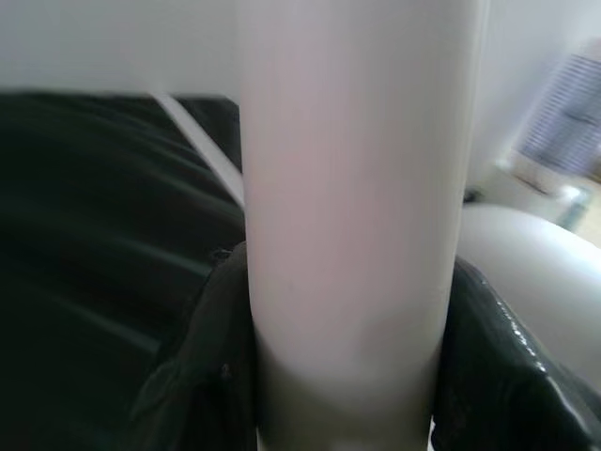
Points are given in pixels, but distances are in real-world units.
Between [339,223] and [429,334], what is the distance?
0.025 m

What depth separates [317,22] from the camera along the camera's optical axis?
2.04 inches

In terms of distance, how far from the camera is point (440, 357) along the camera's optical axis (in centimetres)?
6.7

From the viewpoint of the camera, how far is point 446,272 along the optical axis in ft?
0.204

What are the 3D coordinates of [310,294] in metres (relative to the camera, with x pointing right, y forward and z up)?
(0.001, 0.058, -0.011)

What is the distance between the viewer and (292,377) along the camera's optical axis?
0.205 ft

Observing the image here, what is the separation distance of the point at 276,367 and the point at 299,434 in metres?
0.013

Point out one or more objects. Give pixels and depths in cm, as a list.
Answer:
- loose white leg [353, 216]: 5.5 cm

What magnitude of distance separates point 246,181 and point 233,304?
21mm

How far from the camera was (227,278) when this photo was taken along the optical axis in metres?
0.069

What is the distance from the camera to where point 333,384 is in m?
0.061

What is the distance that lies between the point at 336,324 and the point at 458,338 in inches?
0.86

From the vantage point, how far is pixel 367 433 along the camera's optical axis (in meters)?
0.064

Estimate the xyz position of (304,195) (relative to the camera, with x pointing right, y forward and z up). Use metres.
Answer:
(0.001, 0.056, 0.004)

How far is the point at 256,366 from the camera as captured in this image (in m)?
0.067
